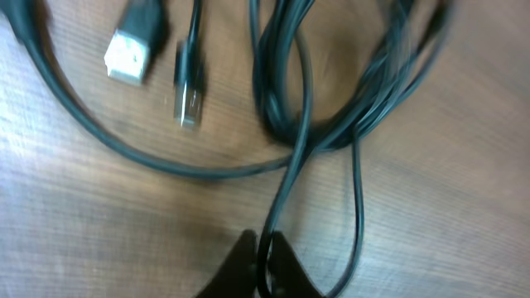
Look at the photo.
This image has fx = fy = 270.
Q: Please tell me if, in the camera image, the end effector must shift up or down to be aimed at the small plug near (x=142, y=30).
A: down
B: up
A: B
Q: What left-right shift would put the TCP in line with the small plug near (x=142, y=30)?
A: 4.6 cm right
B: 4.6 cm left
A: B
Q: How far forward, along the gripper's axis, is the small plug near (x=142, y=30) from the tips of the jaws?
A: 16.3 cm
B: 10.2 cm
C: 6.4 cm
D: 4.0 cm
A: D
